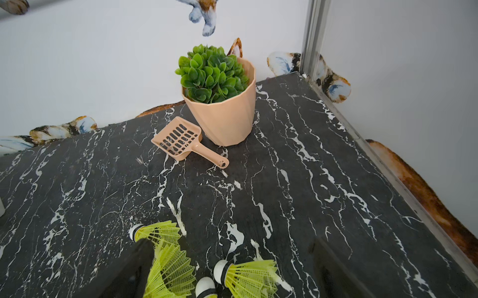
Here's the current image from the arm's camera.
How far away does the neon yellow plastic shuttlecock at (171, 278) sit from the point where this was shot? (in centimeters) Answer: 24.4
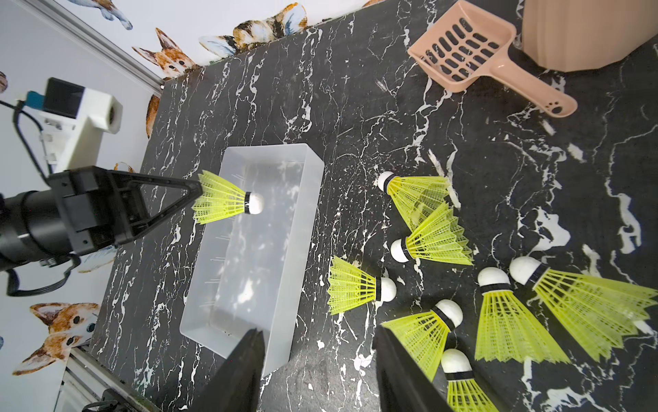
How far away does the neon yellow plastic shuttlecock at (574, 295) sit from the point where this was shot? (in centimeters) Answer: 19.0
